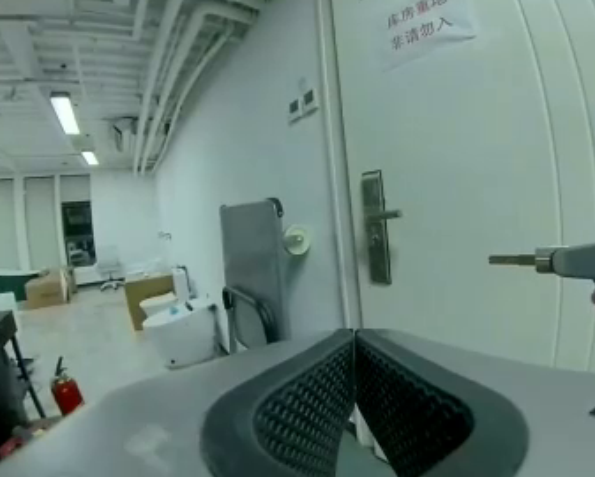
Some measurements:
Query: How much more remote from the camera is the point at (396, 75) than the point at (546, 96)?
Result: 0.269 m.
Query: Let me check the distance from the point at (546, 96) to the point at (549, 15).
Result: 0.185 m.
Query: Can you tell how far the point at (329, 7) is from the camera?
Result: 0.774 m.
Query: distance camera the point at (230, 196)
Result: 1.808 m.
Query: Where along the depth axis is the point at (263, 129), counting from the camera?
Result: 1.314 m.
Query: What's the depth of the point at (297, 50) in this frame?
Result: 1.004 m.
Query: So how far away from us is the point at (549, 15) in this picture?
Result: 0.270 m.
